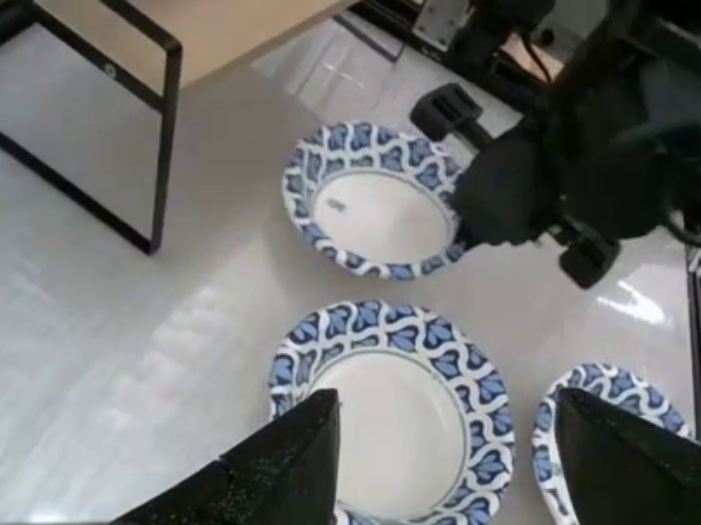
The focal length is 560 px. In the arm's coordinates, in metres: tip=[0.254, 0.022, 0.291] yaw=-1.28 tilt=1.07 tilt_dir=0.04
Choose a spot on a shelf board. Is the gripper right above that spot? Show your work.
Shelf board: at (225, 32)
Where the gripper would land: below the picture
Offset right in the picture ≈ -0.081 m
Offset up in the picture ≈ 0.305 m
Picture right, in the arm's axes = (cos(yaw), sin(yaw)) = (cos(-1.28), sin(-1.28)) = (0.287, -0.958)
Picture up, in the arm's axes = (-sin(yaw), cos(yaw)) = (0.958, 0.287)
Move = offset right × picture right + offset up × picture up = -0.081 × (0.287, -0.958) + 0.305 × (0.958, 0.287) = (0.269, 0.165) m
Goal = tip + move = (0.254, 0.022) + (0.269, 0.165) = (0.523, 0.187) m
Length of the move = √(0.269² + 0.165²) = 0.316 m
Lined up (within 0.02 m)? 0.316 ≥ 0.02, so no
